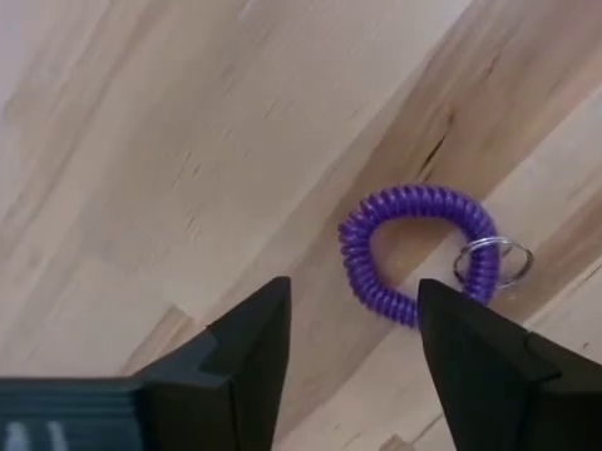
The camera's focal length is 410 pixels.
> What tool-frame translation puts the tip on the purple spring keychain @ (413, 201) (inches)? Answer in a sentence.
The purple spring keychain @ (413, 201) is 0.6 in right, 0.9 in up and 0.8 in forward.
